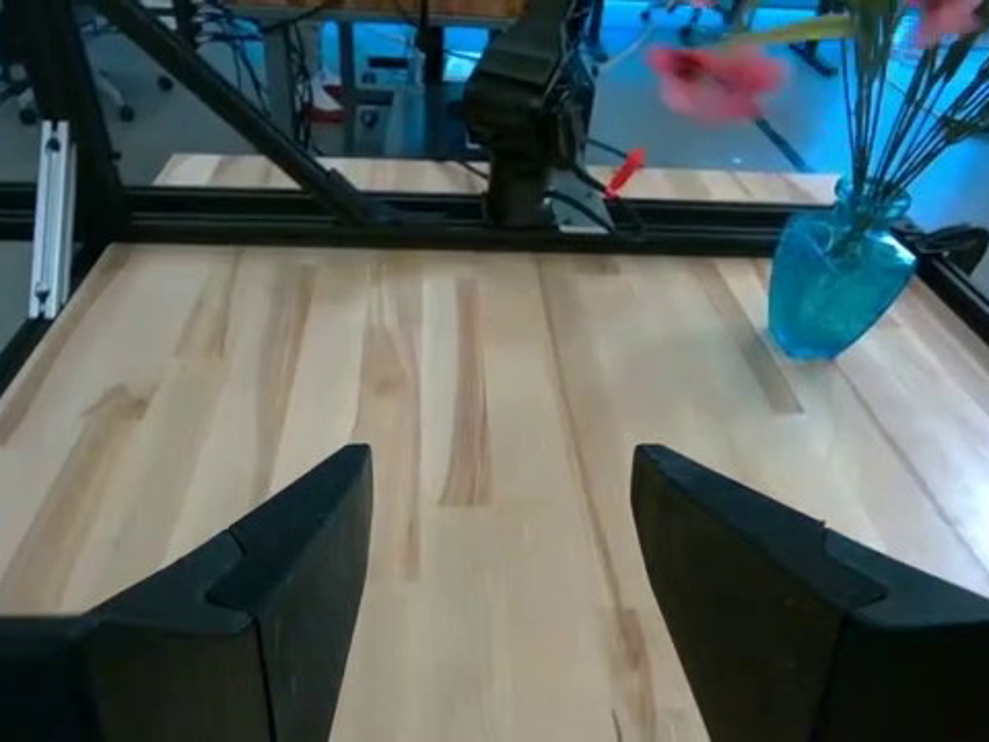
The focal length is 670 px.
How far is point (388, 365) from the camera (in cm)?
47.3
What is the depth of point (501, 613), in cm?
33.3
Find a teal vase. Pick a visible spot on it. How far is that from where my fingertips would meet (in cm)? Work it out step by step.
Where the fingertips would meet: at (520, 477), depth ~ 10.9 cm
Teal vase: at (841, 266), depth ~ 44.8 cm
Ahead = object depth - fingertip depth = 44.8 - 10.9 = 33.9 cm
Right of the fingertips ~ 24.9 cm
Down from the fingertips ~ -8.3 cm
Total distance = sqrt(ahead**2 + right**2 + down**2) = sqrt(33.9**2 + 24.9**2 + (-8.3)**2) = 42.9 cm
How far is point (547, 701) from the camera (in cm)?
30.1
